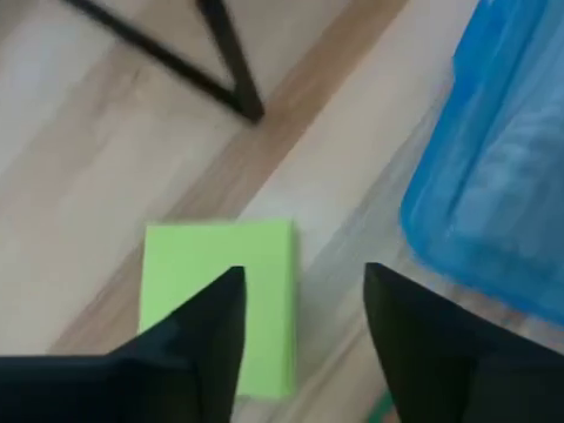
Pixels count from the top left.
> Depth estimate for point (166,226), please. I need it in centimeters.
19.0 cm
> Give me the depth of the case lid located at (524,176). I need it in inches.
7.2 in
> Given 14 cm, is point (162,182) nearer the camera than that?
no
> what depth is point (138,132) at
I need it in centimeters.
21.7 cm
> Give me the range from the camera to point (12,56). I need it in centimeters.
24.0 cm
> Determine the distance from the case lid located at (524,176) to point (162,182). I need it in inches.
7.2 in
